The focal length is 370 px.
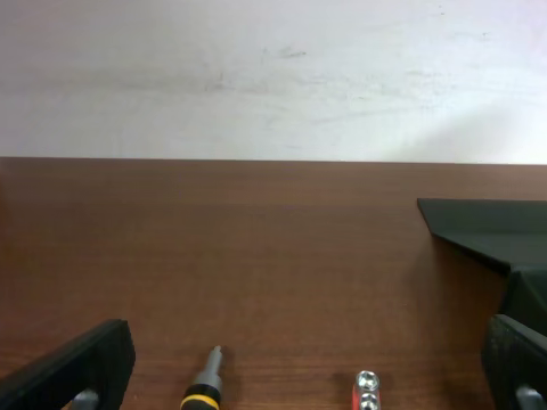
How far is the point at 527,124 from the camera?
56.4cm

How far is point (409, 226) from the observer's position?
452 millimetres

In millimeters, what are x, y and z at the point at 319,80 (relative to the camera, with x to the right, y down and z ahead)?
(73, -194, 572)

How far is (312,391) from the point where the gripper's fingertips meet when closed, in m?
0.204

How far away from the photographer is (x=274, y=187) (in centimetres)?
56.1

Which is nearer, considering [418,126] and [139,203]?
[139,203]

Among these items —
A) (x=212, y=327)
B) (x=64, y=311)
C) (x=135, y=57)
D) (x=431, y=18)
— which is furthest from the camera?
(x=135, y=57)

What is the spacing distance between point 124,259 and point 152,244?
34 millimetres

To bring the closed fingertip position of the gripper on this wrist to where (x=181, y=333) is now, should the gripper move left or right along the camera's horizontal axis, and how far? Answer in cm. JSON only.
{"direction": "left", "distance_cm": 8.6}

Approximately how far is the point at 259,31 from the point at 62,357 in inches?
21.76

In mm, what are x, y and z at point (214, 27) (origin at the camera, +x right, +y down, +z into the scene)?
(-85, -260, 553)

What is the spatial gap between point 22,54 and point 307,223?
51.4cm

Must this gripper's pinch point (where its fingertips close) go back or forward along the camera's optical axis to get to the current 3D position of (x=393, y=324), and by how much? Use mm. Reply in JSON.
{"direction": "forward", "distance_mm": 225}

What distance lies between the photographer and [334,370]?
0.927 feet

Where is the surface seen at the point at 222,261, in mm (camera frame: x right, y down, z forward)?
(-54, 61, 410)

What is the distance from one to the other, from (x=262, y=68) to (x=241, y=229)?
0.264m

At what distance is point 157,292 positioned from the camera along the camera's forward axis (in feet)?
1.220

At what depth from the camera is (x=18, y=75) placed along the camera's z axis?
24.38 inches

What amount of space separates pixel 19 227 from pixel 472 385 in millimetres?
526

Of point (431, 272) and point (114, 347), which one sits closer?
point (114, 347)

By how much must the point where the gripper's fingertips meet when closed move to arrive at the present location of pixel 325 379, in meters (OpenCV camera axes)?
(0.031, 0.099, 0.182)

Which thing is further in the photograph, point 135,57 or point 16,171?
point 16,171

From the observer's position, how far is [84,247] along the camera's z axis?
0.444 m

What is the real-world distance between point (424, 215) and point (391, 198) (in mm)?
61

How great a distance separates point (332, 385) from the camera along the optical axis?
27.2cm

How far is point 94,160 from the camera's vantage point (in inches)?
26.46

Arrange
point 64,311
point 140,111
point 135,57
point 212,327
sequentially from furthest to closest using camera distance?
point 140,111 → point 135,57 → point 64,311 → point 212,327
